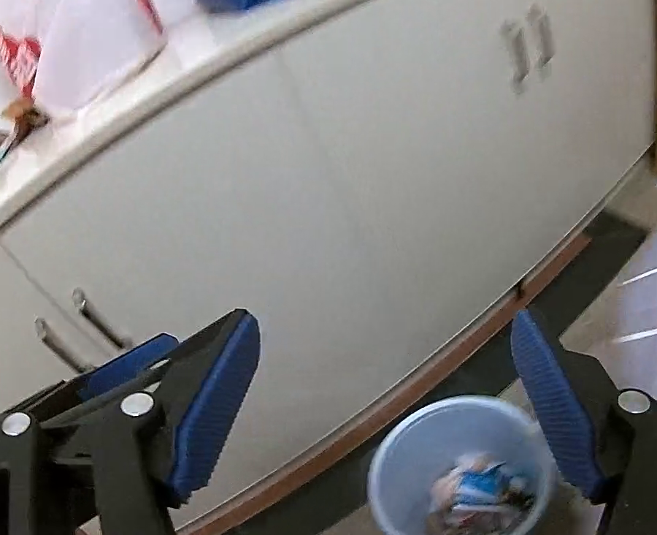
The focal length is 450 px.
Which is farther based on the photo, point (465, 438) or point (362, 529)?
point (362, 529)

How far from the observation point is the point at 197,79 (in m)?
0.43

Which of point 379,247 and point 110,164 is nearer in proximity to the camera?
point 110,164

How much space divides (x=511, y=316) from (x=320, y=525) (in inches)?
24.62

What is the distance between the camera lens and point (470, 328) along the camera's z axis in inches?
37.03

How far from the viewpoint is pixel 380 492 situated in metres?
0.59

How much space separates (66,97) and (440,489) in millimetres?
863

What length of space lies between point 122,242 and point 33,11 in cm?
34.9

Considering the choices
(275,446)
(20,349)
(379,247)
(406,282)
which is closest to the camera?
(20,349)

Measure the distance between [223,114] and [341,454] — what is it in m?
0.74

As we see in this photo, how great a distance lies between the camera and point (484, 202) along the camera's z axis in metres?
0.74

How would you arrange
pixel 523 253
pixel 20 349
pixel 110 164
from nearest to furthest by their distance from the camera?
pixel 110 164 < pixel 20 349 < pixel 523 253

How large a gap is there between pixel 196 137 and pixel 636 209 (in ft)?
3.60

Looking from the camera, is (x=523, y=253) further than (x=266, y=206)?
Yes

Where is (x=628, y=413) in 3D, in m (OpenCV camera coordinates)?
(0.059, 0.033, 0.074)

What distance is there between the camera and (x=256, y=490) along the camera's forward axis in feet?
2.88

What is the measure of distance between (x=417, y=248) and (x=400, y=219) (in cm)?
7.2

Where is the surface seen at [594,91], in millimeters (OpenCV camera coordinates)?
(536, -344, 745)

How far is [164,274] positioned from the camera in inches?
20.75

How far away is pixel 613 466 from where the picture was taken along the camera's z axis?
2.54 inches

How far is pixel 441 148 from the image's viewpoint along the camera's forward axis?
0.63 meters

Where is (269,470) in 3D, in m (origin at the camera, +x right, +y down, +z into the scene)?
(-0.129, 0.417, 0.853)

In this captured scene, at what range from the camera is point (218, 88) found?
17.38 inches
